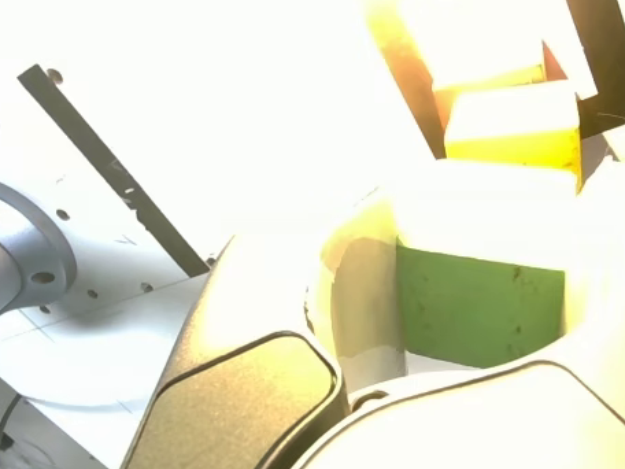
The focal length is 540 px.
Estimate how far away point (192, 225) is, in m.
0.324
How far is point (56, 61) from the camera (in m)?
0.278
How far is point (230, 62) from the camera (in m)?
0.258
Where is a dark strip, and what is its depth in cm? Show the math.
Location: (34, 81)
Endpoints: (26, 70), (198, 274)
Span in the image = sqrt((198 - 26)^2 + (274 - 70)^2) = 267 px
Actual span ≈ 15.0 cm
Depth = focal length * actual span / span in the image = 540 * 15.0 / 267 = 30.3 cm
